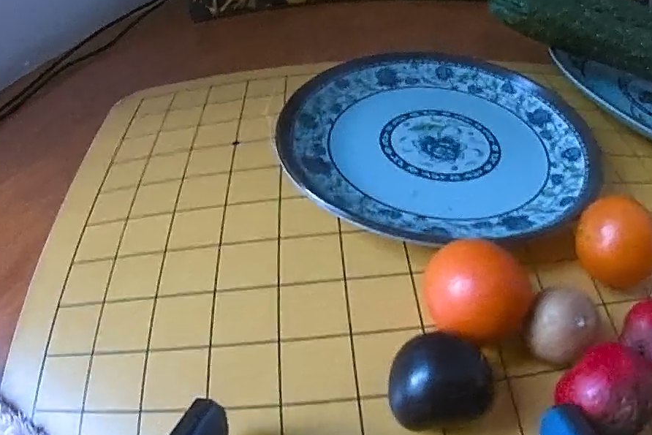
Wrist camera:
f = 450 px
In a left-right flipped copy of this picture, which side would the brown kiwi be on relative to the dark plum, right or left?
left
Suppose the dark plum gets towed away from the brown kiwi. Which side of the dark plum is at the front, right or left?
left
